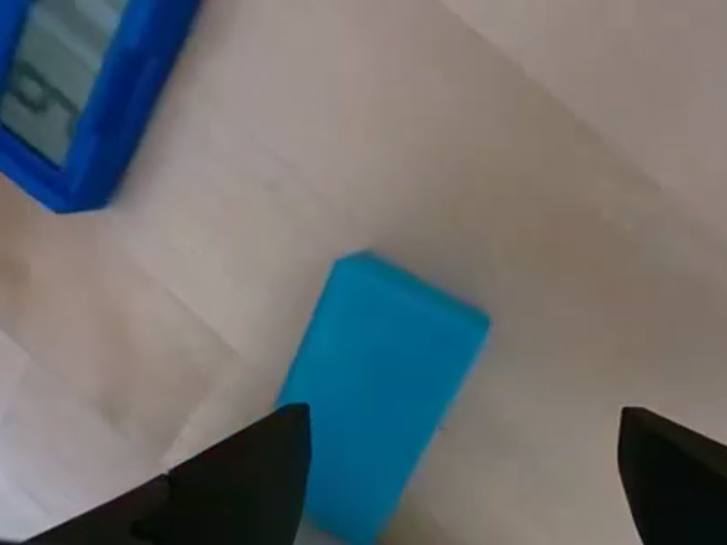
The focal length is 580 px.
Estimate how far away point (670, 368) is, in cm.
12.3
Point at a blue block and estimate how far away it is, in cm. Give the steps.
Pixel: (393, 339)
Opposite edges: (294, 364), (430, 435)
Size in the image = sqrt((430 - 294)^2 + (435 - 364)^2) = 153 px
Physical size: about 3.4 cm
Depth = focal length * physical size / size in the image = 580 * 3.4 / 153 = 12.9 cm
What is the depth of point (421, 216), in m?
0.128
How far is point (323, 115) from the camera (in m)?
0.128
